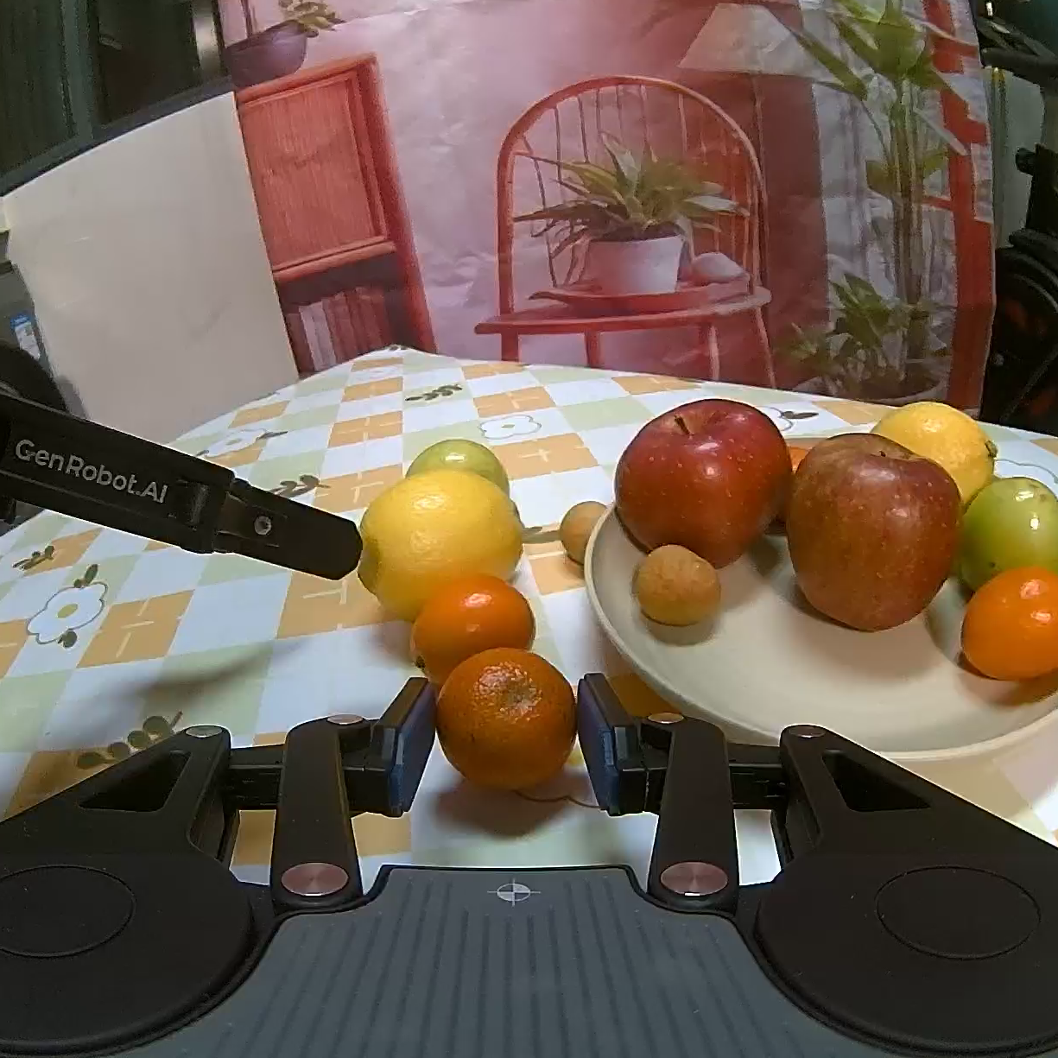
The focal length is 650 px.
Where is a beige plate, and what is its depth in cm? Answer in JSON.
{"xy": [768, 666], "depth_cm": 19.1}
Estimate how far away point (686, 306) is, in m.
0.90
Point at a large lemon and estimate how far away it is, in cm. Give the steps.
Pixel: (441, 525)
Endpoints: (358, 571), (511, 503)
Span in the image = sqrt((511 - 358)**2 + (571 - 503)**2) = 167 px
Physical span ~ 6.1 cm
Depth = focal length * physical span / span in the image = 650 * 6.1 / 167 = 23.7 cm
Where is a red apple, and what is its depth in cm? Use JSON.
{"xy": [873, 517], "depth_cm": 16.4}
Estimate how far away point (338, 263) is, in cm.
82.8
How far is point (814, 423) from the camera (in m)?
0.36
